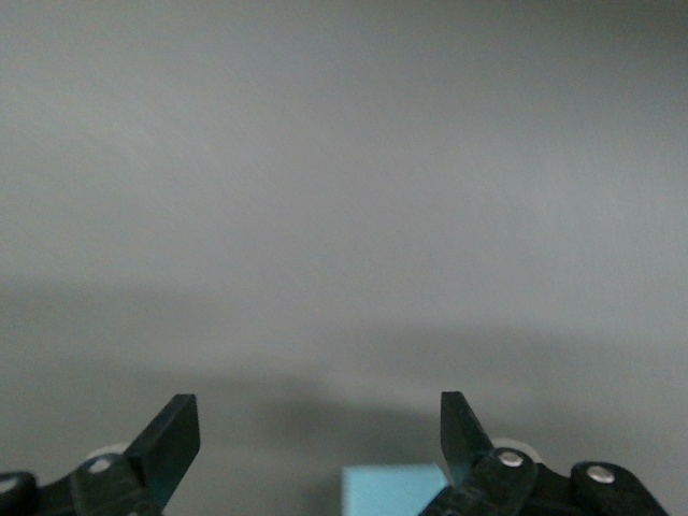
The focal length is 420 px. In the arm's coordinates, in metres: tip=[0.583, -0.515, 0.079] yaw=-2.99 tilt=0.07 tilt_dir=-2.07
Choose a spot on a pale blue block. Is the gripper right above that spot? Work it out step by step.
Pale blue block: at (373, 489)
Where the gripper would land: (324, 362)
Gap right in the picture ≈ 0.023 m
Gap up in the picture ≈ -0.049 m
Picture right, in the arm's axes = (cos(yaw), sin(yaw)) = (cos(-2.99), sin(-2.99)) = (-0.989, -0.151)
Picture up, in the arm's axes = (-sin(yaw), cos(yaw)) = (0.151, -0.989)
Move = gap right · picture right + gap up · picture up = 0.023 · (-0.989, -0.151) + (-0.049) · (0.151, -0.989) = (-0.030, 0.045) m
Target = tip + move = (0.583, -0.515) + (-0.030, 0.045) = (0.553, -0.470) m
Distance to move = √((-0.030)² + 0.045²) = 0.054 m
Lined up (within 0.02 m)? 0.054 ≥ 0.02, so no
